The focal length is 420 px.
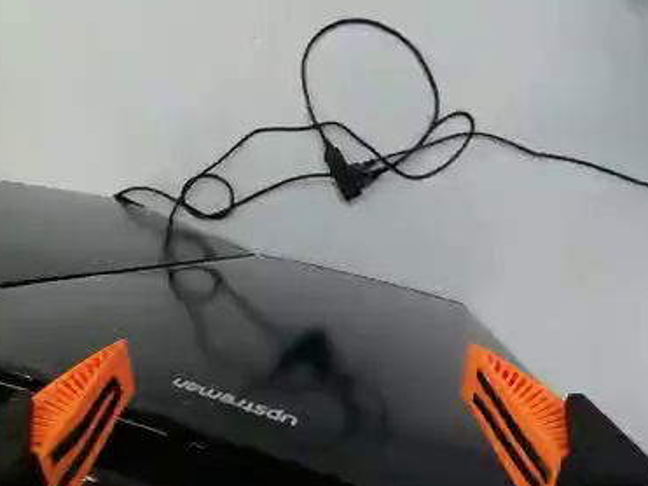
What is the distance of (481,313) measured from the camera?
3.030ft

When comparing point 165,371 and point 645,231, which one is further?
point 645,231

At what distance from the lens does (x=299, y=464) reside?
176mm

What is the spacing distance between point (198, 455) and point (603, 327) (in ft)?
3.116

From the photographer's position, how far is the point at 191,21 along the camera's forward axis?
102.7 centimetres

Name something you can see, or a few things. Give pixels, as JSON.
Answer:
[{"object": "looped black cable", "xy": [353, 179]}]

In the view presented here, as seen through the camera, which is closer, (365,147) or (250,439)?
(250,439)

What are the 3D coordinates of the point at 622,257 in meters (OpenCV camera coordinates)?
(0.605, 0.031, 0.883)

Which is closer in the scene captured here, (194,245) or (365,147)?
(194,245)

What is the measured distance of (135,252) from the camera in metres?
0.565

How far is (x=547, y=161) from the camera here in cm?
90.4

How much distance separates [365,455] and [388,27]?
961 mm

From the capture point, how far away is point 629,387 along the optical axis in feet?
2.877

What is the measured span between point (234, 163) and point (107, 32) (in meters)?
0.493

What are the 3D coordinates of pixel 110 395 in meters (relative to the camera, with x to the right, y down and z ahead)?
(-0.081, 0.058, 0.151)

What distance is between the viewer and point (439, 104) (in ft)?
3.072

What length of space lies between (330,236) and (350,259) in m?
0.069

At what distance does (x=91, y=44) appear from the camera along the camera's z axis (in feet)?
3.509
